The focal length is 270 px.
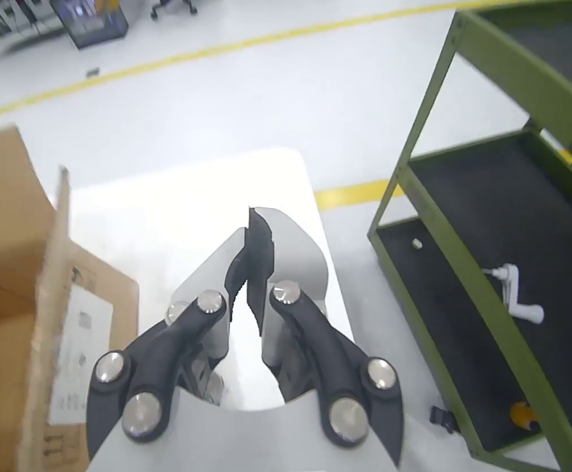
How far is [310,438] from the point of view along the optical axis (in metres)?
0.06

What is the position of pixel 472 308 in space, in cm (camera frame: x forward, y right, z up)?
(85.0, 54.1, -21.2)

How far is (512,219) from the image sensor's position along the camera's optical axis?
64.0 cm

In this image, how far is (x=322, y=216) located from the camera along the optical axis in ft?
3.86

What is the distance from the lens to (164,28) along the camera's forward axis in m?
2.11

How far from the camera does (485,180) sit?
0.69 metres

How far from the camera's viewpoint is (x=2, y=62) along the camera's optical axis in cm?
214.3

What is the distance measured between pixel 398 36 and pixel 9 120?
2842 millimetres

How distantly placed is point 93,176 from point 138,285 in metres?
1.34

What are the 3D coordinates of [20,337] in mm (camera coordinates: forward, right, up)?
(366, -419, -163)

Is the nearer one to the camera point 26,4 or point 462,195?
point 462,195

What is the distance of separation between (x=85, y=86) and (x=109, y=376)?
2.53 meters

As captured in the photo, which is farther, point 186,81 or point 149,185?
point 186,81

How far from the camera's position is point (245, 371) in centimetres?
34.4

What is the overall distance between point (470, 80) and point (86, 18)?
2882 millimetres

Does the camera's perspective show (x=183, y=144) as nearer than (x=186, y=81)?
Yes

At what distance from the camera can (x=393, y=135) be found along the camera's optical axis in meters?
1.38

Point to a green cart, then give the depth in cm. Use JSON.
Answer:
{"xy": [502, 257], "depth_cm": 59.9}
